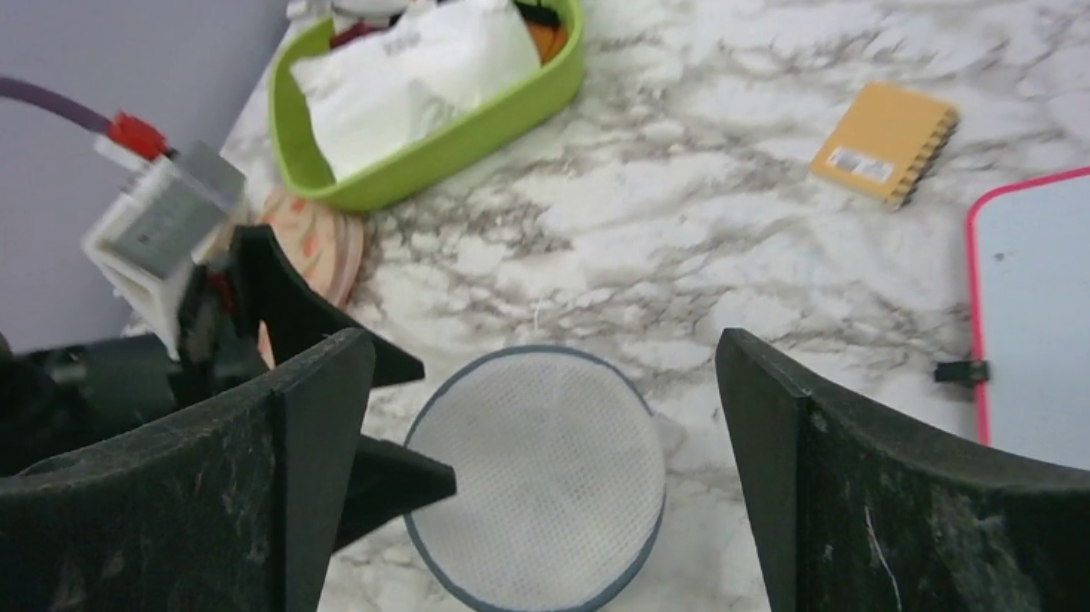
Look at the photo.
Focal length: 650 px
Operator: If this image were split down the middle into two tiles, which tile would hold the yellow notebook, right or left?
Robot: Right
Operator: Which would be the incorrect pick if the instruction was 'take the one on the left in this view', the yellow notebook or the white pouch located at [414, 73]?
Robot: The yellow notebook
